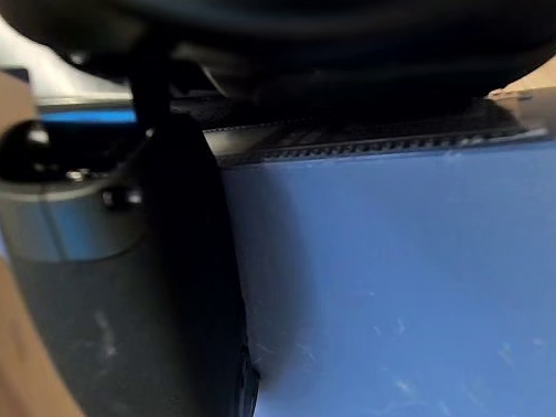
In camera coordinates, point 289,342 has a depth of 8.0 centimeters.
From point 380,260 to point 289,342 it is 3.4 centimeters.
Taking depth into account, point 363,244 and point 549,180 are 3.1 centimeters apart.
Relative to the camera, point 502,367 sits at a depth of 6.1 centimeters.
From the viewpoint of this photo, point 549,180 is 4.6 centimeters away.
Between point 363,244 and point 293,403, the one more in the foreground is point 363,244.
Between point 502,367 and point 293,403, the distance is 5.5 centimeters.
